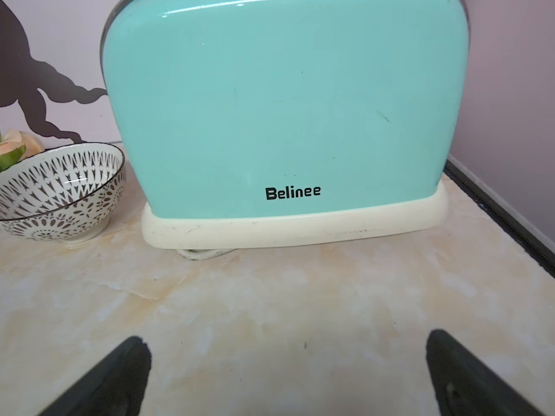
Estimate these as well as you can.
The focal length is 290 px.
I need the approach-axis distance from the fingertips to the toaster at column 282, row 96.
12.5 centimeters
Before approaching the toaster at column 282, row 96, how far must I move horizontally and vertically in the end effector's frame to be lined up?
left 0.4 centimeters, up 5.5 centimeters
